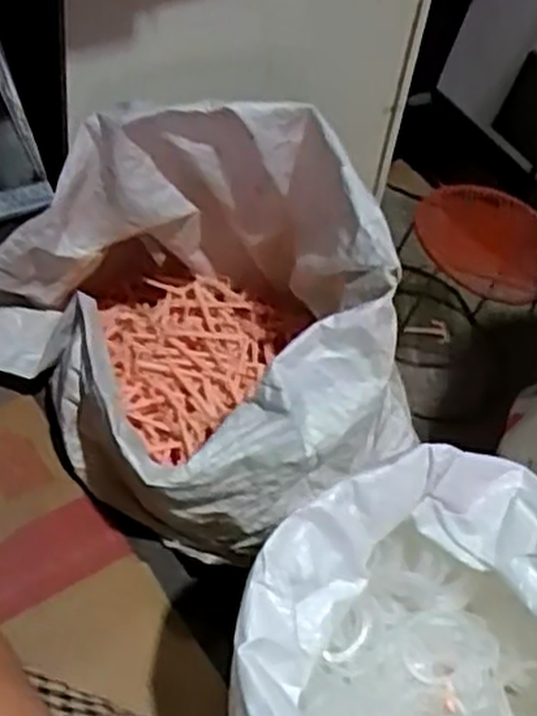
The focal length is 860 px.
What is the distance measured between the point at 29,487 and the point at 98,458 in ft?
0.310

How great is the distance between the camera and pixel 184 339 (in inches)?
42.64

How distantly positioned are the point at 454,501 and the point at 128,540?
406mm

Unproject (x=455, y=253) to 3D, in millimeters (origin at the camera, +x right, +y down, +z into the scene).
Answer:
(358, -199, 1707)

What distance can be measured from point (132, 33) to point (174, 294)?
0.319 meters

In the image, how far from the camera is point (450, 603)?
0.758m

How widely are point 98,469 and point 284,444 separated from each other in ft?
0.855

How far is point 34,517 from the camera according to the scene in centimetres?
95.3

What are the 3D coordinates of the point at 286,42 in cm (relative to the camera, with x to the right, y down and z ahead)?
(2.3, -43.3, 123.0)

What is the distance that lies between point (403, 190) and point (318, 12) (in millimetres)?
570

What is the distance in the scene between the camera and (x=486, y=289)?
49.65 inches

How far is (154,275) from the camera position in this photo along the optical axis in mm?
1126

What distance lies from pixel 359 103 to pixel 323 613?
907mm

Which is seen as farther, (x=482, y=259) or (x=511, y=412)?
(x=482, y=259)

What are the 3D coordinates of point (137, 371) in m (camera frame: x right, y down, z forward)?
(-0.162, 0.017, 1.060)

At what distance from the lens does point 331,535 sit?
0.675m

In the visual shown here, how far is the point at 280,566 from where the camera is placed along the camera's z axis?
64.1cm

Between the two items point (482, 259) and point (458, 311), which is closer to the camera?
point (458, 311)

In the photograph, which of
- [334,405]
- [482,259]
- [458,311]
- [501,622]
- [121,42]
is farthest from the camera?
[482,259]

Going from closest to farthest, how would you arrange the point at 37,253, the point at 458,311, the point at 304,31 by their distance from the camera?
the point at 37,253, the point at 304,31, the point at 458,311

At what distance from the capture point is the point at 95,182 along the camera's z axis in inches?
38.09

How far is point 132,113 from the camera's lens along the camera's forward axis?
2.964 feet

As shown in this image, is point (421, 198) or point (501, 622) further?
point (421, 198)
